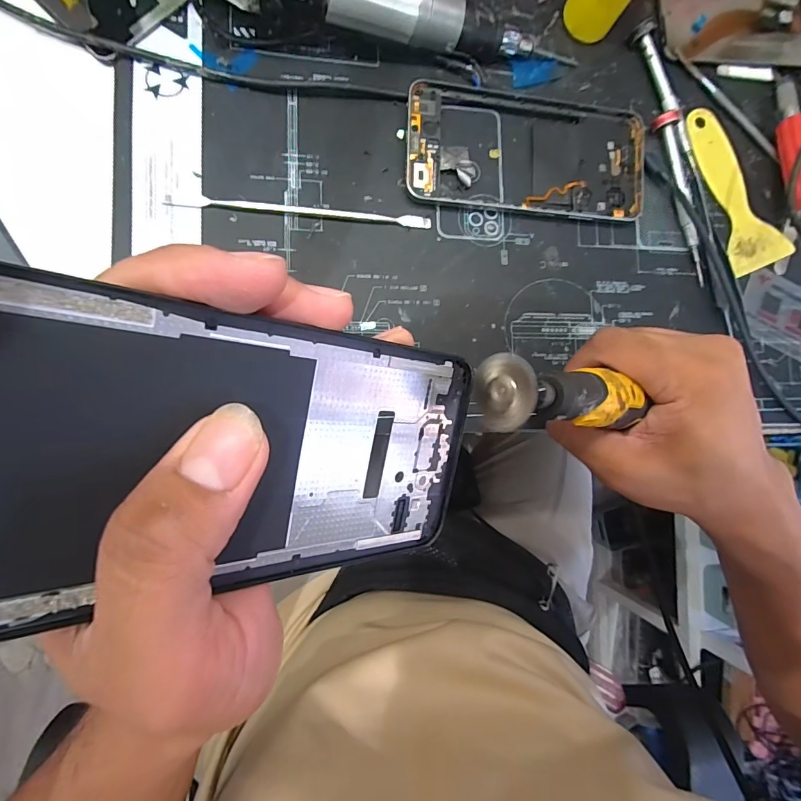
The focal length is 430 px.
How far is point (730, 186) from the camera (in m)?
0.30
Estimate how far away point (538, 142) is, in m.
0.28
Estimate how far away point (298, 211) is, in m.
0.27
